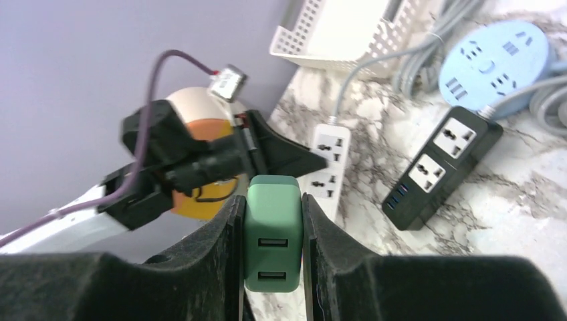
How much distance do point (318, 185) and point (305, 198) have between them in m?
0.261

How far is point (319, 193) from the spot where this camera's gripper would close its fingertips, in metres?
0.250

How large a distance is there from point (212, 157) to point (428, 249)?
0.962 feet

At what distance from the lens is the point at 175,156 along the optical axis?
355 mm

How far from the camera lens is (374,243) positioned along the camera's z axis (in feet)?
1.367

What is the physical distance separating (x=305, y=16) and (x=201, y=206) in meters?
0.472

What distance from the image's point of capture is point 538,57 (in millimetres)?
289

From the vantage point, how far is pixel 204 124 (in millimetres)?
496

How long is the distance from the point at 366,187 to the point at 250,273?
1.177 feet

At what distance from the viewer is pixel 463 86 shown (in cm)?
34.4

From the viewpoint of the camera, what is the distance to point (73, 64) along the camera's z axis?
0.549 m

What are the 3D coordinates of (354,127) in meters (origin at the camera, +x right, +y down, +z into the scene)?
(0.120, -0.060, 0.503)

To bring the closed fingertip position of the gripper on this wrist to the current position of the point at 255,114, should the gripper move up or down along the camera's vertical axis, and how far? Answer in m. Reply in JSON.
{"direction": "up", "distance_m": 0.078}

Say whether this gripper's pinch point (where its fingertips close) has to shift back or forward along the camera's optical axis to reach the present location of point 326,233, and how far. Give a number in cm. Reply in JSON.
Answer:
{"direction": "back", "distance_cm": 5.8}

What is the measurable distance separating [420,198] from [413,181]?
0.076ft

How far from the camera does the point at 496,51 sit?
324 mm

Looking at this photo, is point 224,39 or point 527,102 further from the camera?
point 224,39

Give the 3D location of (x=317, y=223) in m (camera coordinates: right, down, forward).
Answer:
(0.011, 0.021, 0.101)

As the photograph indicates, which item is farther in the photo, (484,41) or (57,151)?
(57,151)

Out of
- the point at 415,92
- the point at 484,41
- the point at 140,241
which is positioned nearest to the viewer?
the point at 484,41

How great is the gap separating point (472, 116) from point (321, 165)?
0.579ft

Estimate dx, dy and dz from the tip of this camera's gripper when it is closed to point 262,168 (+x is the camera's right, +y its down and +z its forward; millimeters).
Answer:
(-23, -11, 214)

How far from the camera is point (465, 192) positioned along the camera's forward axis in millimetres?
340

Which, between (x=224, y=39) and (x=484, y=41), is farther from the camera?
(x=224, y=39)

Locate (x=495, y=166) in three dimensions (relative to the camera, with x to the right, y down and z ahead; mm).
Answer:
(237, 5, 324)

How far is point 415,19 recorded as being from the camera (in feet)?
1.464

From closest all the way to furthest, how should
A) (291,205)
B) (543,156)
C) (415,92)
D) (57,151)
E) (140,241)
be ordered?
(291,205) < (543,156) < (415,92) < (57,151) < (140,241)
